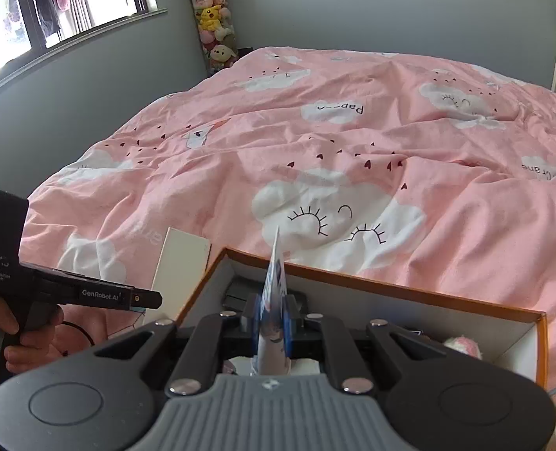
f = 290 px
Input: At which pixel can you see the pink quilt, and how far away, in cm?
Output: (356,156), 43.8 cm
Input: Less than 80 cm from the camera: is that where the point at (128,320) is?
Output: yes
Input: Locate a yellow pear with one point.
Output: yellow pear not visible
Input: which of the orange storage box at (395,290) and the point at (210,297) does the camera see from farther away
Output: point at (210,297)
